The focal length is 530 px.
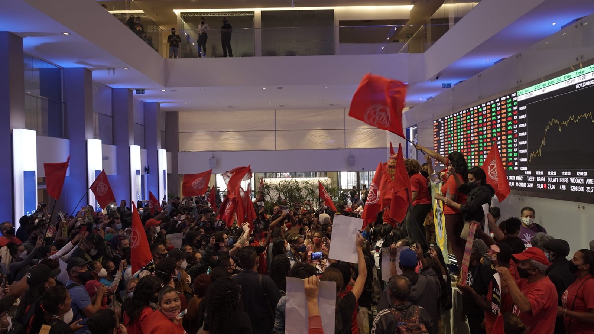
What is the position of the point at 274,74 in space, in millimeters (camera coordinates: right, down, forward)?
(-785, -3246, 18703)

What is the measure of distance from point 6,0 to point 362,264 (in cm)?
856

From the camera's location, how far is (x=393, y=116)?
5.68 m

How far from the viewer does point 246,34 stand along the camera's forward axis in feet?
61.4

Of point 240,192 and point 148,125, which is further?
point 148,125

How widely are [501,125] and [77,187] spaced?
12.1 meters

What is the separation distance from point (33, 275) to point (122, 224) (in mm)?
7865

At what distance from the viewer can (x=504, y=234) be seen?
257 inches

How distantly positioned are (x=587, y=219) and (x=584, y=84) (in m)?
1.85

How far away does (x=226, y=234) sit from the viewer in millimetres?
7836

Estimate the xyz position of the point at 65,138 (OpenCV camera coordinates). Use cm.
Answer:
(-682, -83, 1566)

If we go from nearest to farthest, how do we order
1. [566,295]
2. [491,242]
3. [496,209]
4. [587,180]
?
1. [566,295]
2. [491,242]
3. [587,180]
4. [496,209]

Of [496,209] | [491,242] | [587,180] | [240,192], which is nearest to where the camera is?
[491,242]

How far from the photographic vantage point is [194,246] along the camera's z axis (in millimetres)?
8305

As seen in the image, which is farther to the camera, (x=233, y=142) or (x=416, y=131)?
(x=233, y=142)

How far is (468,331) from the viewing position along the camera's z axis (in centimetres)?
511

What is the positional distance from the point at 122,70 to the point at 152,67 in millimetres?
1422

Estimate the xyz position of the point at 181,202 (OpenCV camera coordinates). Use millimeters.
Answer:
(-4619, 1406, 21156)

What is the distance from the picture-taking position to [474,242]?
4.91 m

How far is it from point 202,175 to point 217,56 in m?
6.87

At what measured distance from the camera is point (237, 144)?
26.9 m

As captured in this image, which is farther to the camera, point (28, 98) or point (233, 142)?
point (233, 142)

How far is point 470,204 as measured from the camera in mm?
5309
